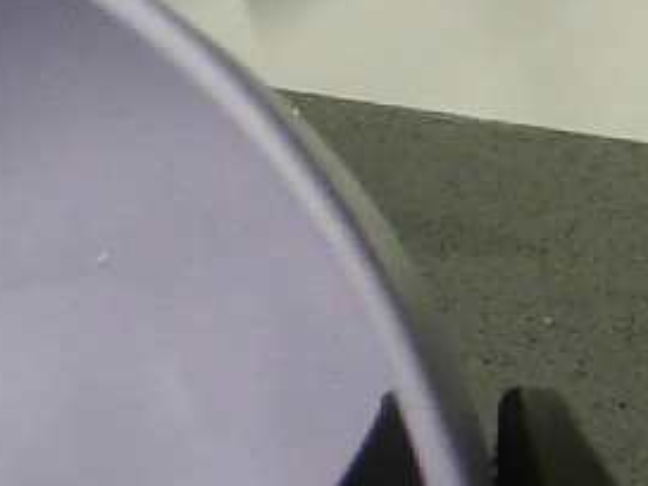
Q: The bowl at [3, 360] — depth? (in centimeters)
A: The depth is 16.2 cm.
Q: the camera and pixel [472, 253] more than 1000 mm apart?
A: no
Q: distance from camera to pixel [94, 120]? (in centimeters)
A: Somewhere near 14.1 cm.
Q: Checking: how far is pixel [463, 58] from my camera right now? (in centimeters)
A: Maybe 71.4 cm.
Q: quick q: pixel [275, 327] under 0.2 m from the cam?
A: yes
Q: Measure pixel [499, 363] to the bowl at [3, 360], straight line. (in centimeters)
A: Approximately 45.5 cm.
